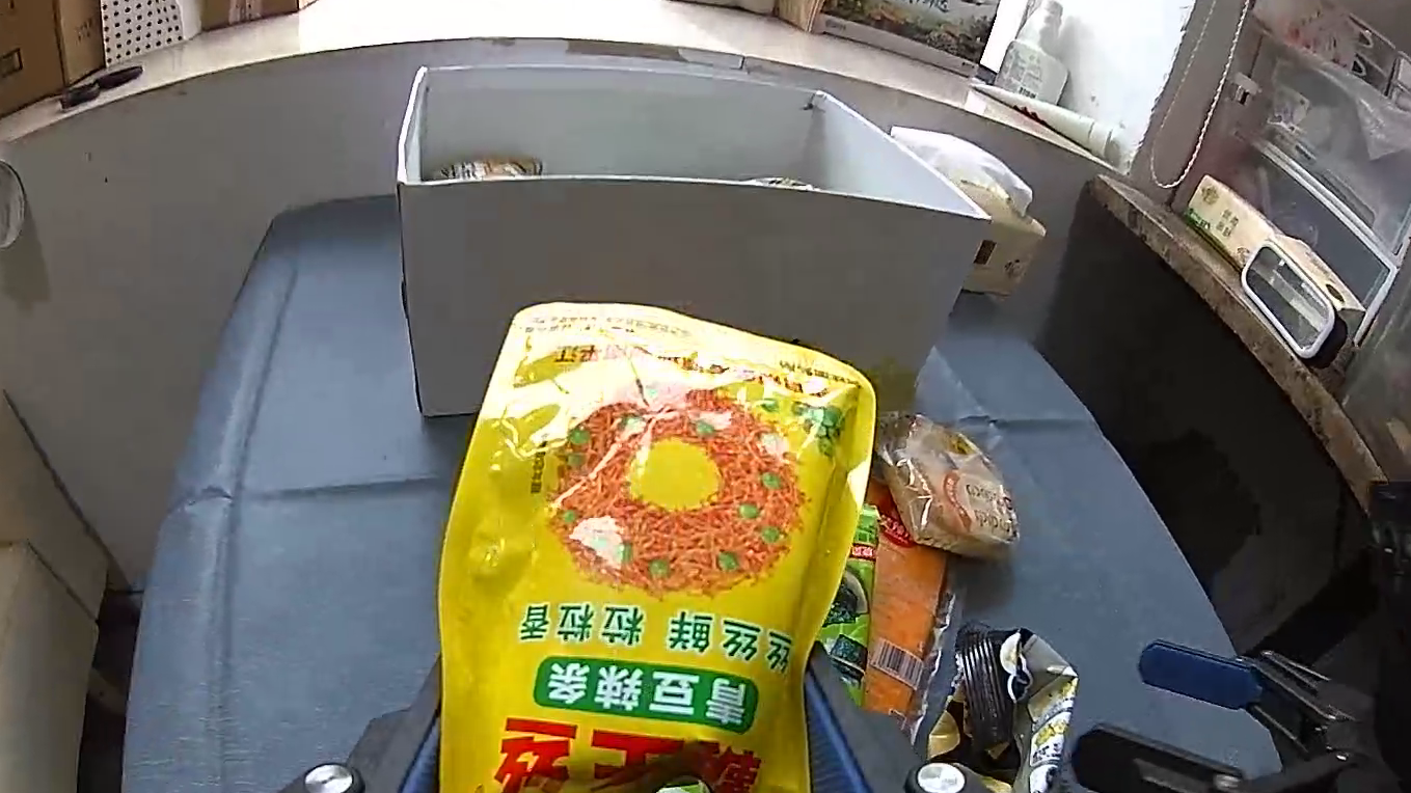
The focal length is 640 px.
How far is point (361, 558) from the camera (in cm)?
23.9
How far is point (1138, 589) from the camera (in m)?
0.285
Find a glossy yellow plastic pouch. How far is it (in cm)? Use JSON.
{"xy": [649, 592], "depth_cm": 9.9}
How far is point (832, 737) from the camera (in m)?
0.089
